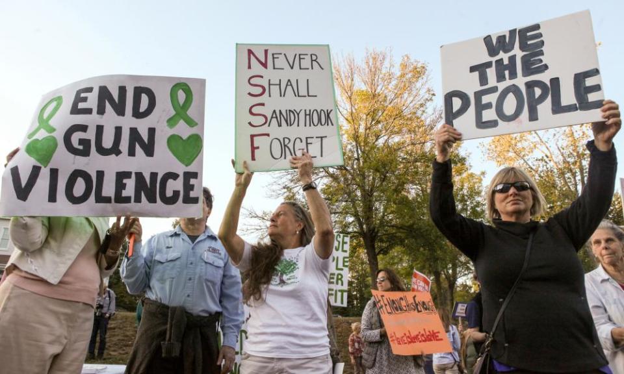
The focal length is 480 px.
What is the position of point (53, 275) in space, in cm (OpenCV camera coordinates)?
(-143, 49, 269)

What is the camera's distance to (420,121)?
20625 mm

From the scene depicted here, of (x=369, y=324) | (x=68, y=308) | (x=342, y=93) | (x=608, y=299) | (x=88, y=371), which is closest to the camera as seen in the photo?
(x=68, y=308)

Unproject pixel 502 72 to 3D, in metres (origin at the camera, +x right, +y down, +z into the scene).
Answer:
(1.20, -0.72, 3.05)

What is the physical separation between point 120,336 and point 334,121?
11.2m

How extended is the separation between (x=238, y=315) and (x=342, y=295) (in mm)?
5006

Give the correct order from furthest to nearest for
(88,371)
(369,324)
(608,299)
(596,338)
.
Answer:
(369,324) → (88,371) → (608,299) → (596,338)

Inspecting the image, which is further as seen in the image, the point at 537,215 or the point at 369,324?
the point at 369,324

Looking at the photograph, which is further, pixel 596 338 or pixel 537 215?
pixel 537 215

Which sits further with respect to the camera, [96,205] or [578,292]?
[96,205]

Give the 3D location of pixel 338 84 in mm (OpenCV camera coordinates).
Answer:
(1198, -4547, 21531)

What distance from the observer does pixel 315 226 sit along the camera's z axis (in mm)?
3104

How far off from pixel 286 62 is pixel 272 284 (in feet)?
5.62

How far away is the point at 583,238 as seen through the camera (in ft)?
7.89

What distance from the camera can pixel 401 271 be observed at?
24203 millimetres

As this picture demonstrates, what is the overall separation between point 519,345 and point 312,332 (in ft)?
3.91

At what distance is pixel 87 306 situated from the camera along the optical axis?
283cm

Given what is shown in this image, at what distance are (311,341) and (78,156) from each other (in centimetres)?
183

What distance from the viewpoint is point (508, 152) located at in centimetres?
2012

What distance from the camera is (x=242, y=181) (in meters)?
3.21

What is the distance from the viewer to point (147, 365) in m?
3.25

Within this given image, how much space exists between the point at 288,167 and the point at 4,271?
6.09 feet

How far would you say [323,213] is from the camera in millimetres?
3064
